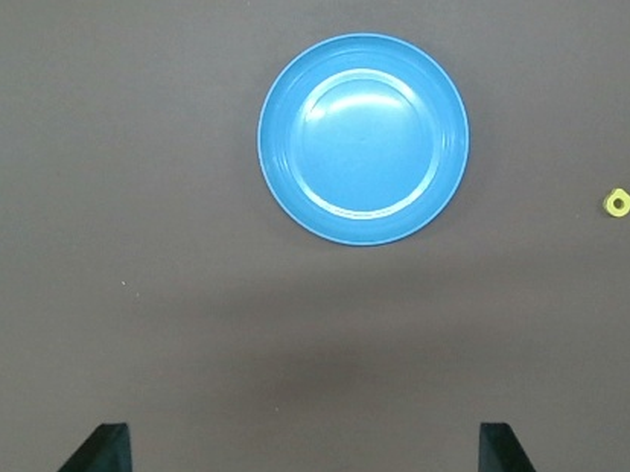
Need the vertical delta between the gripper's pointing axis and the blue plate near x=364, y=122 in tool coordinates. Report lengths in cm. Just the number. Use signs: + is down.

-11.4

How far is the blue plate near x=364, y=122 displaced sideways from the gripper fingers (cm)? Just the number. Positive means right.

+2.9

In the direction the gripper is pointing, how far off is the blue plate near x=364, y=122 (cm)? Just the number.

41.6

